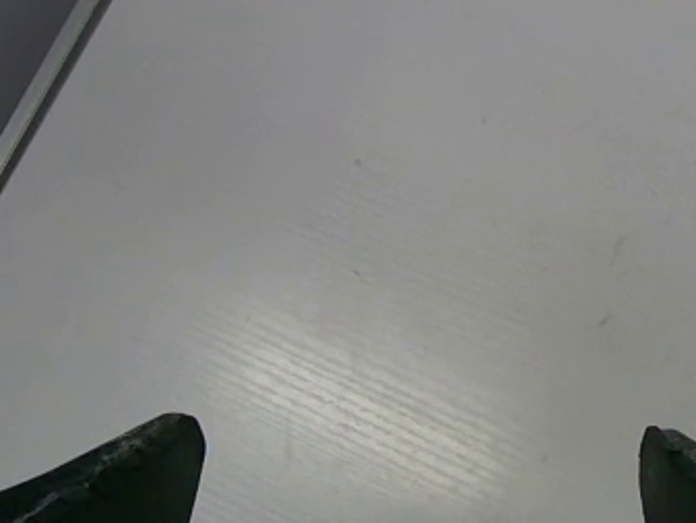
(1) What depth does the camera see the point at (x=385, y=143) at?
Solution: Roughly 16 inches from the viewpoint.
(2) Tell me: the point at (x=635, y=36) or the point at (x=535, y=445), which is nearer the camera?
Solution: The point at (x=535, y=445), by the look of it.
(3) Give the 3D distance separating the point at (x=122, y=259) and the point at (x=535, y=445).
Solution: It comes to 8 inches.
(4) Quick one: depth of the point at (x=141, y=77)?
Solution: Roughly 17 inches.
